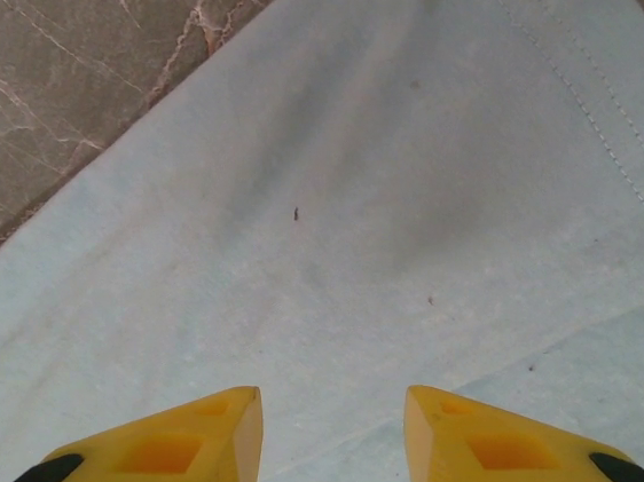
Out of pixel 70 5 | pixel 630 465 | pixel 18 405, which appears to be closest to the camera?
pixel 630 465

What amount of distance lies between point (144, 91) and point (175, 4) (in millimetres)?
27

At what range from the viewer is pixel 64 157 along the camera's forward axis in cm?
14.7

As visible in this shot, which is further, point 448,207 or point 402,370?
point 402,370

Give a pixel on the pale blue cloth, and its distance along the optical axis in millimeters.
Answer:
(338, 231), 140 millimeters

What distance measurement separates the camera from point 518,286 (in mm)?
137

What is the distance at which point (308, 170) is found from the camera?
0.445ft

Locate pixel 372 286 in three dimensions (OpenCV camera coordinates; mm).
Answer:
(16, 15, 145)

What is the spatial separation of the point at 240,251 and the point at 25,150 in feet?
0.258

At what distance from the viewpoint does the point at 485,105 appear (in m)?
0.122

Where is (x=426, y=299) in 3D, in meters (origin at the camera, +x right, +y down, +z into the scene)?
(0.034, 0.019, 0.143)

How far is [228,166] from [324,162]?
0.030m

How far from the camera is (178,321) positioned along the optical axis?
161 mm

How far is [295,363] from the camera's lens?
15.9 centimetres

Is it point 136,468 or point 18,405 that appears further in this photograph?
point 18,405

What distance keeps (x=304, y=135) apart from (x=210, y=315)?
2.81 inches

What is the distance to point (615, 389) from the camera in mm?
143

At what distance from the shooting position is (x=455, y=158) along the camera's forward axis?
128 millimetres
